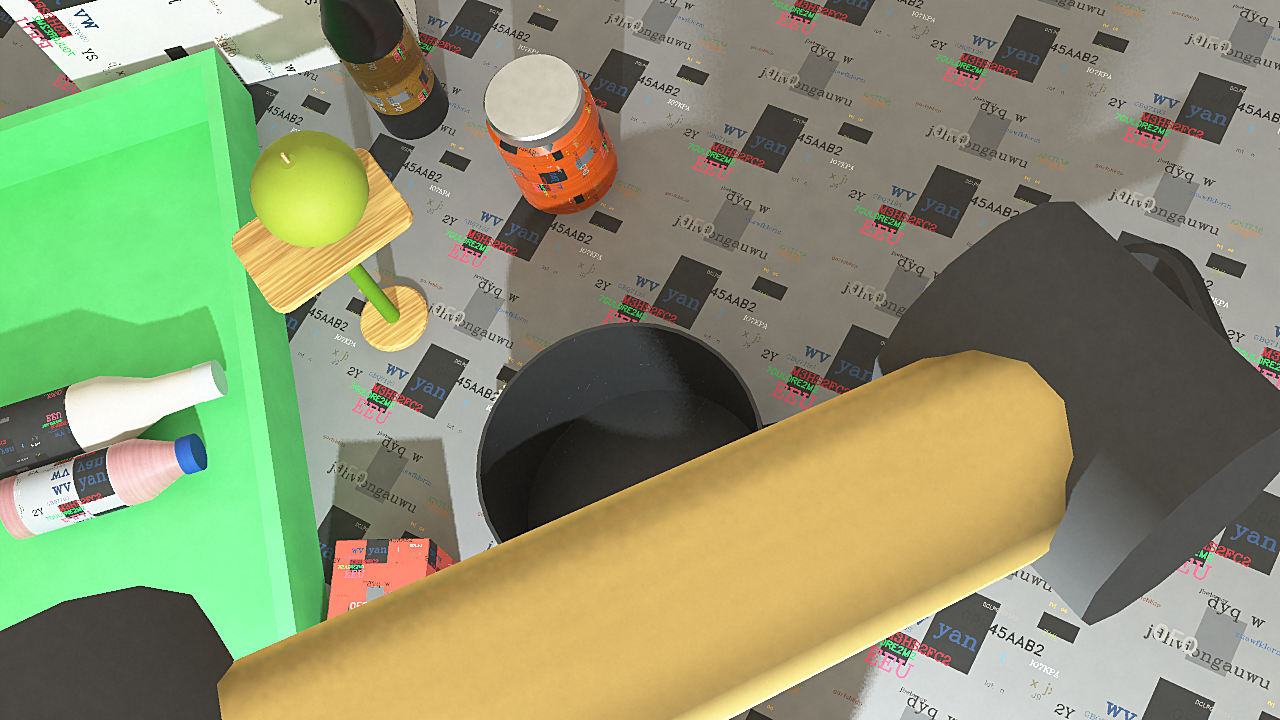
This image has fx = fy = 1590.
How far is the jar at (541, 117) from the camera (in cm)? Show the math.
True size ≈ 13.4 cm
Opposite edges: (513, 60), (587, 207)
Apparent size = √((587 − 513)² + (207 − 60)²) = 165 px
Distance from the camera = focal length × true size / apparent size = 1590 × 13.4 / 165 = 129.1 cm
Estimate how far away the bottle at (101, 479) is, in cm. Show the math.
True size ≈ 4.8 cm
Opposite edges: (92, 451), (111, 511)
Apparent size = √((111 − 92)² + (511 − 451)²) = 63 px
Distance from the camera = focal length × true size / apparent size = 1590 × 4.8 / 63 = 121.1 cm
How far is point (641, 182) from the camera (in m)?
1.291
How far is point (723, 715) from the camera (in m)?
0.492
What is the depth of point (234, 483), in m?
1.254
